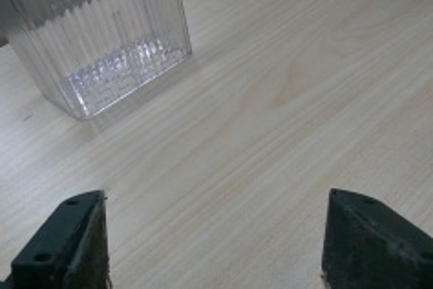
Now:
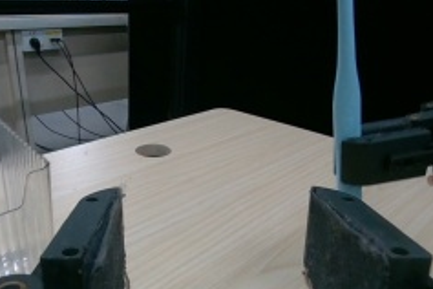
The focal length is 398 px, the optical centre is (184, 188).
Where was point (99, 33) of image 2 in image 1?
out of view
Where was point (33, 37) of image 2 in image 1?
out of view
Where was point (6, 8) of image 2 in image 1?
out of view
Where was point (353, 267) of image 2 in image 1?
on the gripper
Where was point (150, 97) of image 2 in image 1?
out of view
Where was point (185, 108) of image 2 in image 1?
out of view
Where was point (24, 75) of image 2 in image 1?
out of view
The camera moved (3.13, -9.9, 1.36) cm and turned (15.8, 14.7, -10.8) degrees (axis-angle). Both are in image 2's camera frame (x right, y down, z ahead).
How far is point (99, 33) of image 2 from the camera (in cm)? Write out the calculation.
Same point in image 1: out of view, so can't triangulate
Depth ≈ 167.3 cm
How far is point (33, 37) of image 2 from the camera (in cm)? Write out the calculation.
Same point in image 1: out of view, so can't triangulate
Depth ≈ 149.5 cm
